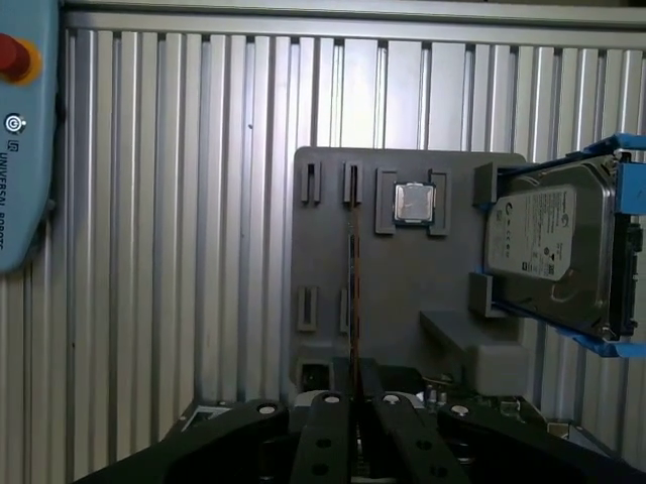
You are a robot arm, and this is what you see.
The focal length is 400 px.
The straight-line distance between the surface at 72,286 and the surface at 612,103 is 52.0 centimeters.
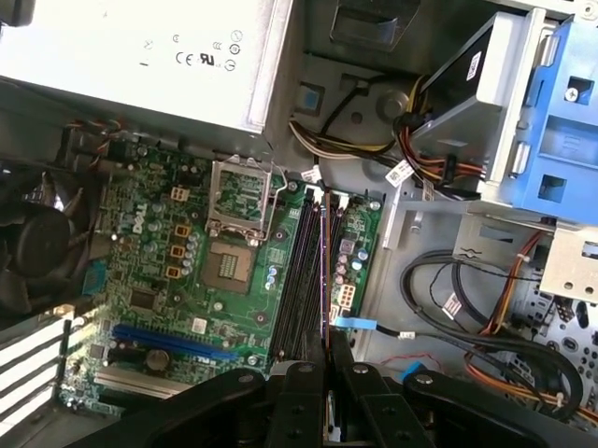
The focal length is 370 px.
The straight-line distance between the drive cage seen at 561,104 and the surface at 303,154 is 19.6 centimeters.
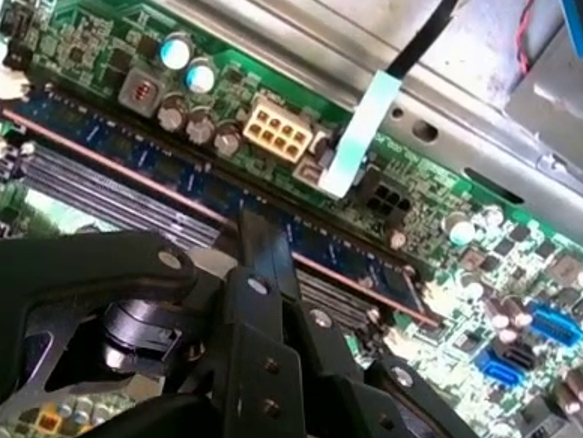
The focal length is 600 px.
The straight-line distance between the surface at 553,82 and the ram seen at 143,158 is 11.9 centimeters.
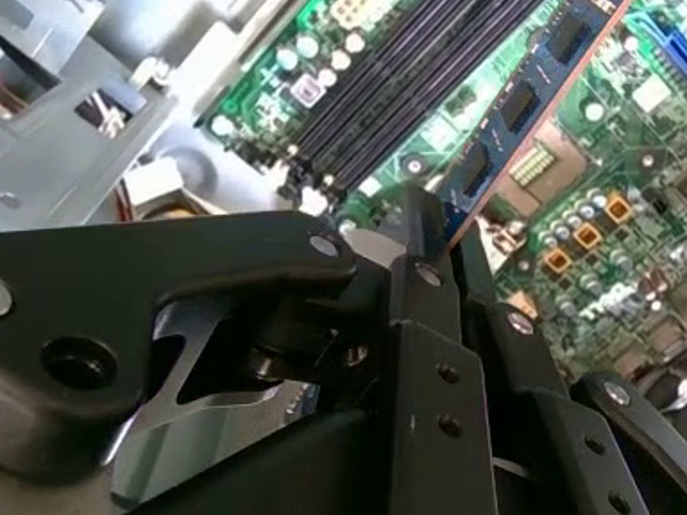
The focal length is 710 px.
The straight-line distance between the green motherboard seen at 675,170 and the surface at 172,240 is 27.8 centimeters.
